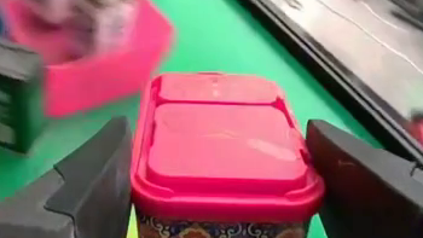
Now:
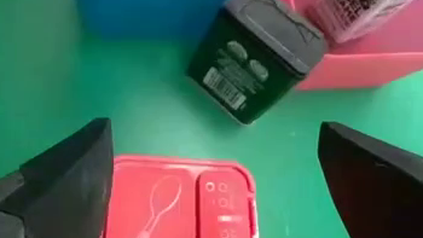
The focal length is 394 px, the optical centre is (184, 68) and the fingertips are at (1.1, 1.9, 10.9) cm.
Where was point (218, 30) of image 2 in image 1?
out of view
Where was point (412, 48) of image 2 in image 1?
[133, 48]
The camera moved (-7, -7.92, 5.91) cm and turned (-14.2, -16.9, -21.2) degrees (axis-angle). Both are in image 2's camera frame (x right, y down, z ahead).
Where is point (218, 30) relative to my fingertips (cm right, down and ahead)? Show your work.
Same point in image 1: out of view, so can't triangulate
Estimated depth ≈ 21.4 cm
Right of the camera = (x - centre x) * depth / focal length = (218 - 184) * 21.4 / 394 = 1.8 cm
Down from the camera = (y - centre y) * depth / focal length = (30 - 68) * 21.4 / 394 = -2.1 cm
From the fingertips = (right, down, depth) - fingertips = (1.8, -2.1, 21.4) - (1.1, 1.9, 10.9) = (0.7, -4.0, 10.5) cm
Would closing now pinch that exact spot? no
